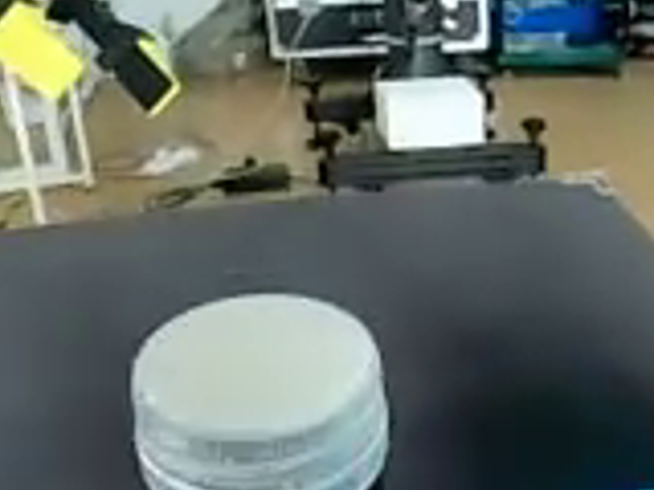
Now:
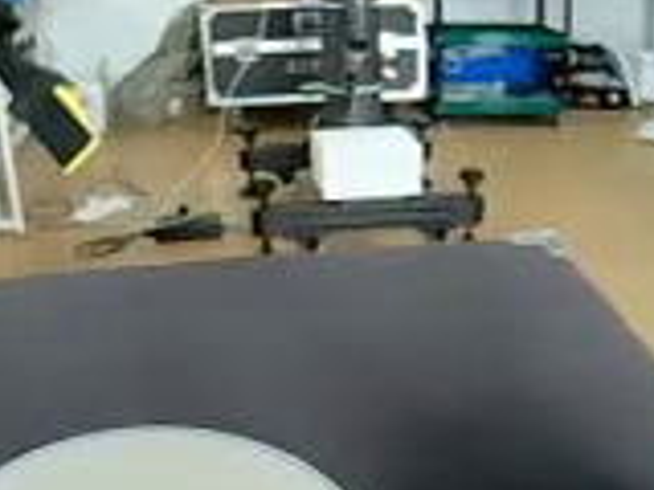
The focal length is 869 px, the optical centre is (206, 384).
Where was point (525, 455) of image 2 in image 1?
[570, 372]
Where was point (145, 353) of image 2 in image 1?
[221, 284]
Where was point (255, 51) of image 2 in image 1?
[317, 3]
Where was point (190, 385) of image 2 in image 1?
hidden
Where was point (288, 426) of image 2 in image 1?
hidden
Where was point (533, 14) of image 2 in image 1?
out of view
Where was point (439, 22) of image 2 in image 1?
out of view
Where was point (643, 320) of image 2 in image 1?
out of view
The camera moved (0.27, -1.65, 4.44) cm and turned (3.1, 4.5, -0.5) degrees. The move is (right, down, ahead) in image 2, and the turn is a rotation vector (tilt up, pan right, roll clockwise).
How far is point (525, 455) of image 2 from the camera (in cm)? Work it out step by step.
In image 1: (570, 372)
Lens distortion: too large to triangulate
Depth ≈ 41.9 cm
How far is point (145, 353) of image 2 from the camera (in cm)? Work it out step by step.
In image 1: (221, 284)
Lens distortion: small
Corrected for the turn = (221, 284) rotated by (-3.1, -4.5, 0.5) degrees = (153, 331)
Disparity in y = 331 − 353 = -22 px
Pixels from centre = 331 − 384 = -53 px
Depth = (focal length × move down − pixels from centre × move ahead) ÷ disparity = (869 × (-1.65) − (-53) × 4.44) ÷ (-22) = (-1433.85 − (-235.32)) ÷ (-22) = -1198.53 ÷ (-22) = 54.5 cm
